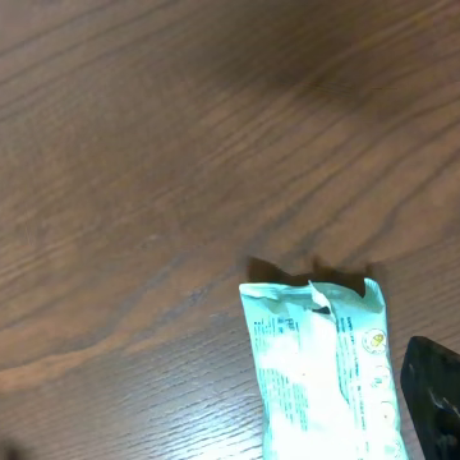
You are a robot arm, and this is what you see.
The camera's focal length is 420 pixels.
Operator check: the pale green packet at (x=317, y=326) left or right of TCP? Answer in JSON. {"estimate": "right"}
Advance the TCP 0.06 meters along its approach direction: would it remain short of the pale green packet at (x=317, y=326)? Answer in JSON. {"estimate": true}
